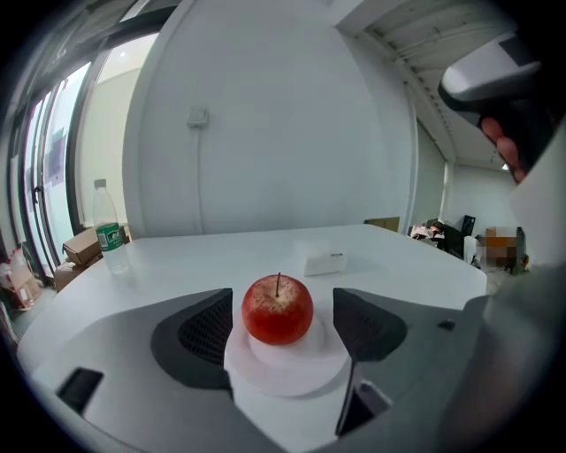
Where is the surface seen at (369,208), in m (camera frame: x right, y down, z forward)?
(0.636, -0.128, 0.906)

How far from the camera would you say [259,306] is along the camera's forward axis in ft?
0.365

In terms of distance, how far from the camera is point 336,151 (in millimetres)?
693

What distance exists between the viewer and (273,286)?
133 millimetres

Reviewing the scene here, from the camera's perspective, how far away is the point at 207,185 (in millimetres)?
518

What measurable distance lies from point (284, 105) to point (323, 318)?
80.6 cm

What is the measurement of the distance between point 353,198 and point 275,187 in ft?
1.773

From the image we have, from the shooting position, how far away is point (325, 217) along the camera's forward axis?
2.530ft

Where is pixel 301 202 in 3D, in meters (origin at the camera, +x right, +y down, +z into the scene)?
(0.086, -0.122, 0.691)

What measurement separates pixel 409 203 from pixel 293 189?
1.433 meters

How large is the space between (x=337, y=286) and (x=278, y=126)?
676 mm

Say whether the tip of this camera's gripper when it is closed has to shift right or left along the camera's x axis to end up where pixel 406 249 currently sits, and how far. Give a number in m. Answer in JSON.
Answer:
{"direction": "right", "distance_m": 0.413}

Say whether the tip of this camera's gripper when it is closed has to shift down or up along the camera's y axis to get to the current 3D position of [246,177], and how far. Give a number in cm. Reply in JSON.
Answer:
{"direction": "up", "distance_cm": 26.9}

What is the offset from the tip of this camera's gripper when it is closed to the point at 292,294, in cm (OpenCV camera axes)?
(-0.1, 1.5, 1.4)

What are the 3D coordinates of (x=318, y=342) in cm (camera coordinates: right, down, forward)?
(4.2, 14.7, 13.2)

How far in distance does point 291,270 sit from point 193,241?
1.260 feet

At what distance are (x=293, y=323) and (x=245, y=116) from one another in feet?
2.345

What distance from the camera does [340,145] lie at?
27.17 inches

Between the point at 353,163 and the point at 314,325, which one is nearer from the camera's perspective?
the point at 314,325

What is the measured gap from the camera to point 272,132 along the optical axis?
548 millimetres

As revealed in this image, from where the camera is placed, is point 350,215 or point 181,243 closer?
point 181,243

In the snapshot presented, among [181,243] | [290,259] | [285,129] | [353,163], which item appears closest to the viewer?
[290,259]

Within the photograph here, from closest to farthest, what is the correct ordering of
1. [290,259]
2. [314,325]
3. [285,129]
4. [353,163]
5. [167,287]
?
[314,325]
[167,287]
[290,259]
[285,129]
[353,163]

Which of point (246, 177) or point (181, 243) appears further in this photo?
point (246, 177)

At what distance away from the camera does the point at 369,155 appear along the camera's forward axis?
79.3 centimetres

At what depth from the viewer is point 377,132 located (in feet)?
2.531

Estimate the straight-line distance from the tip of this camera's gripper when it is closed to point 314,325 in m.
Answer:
0.101
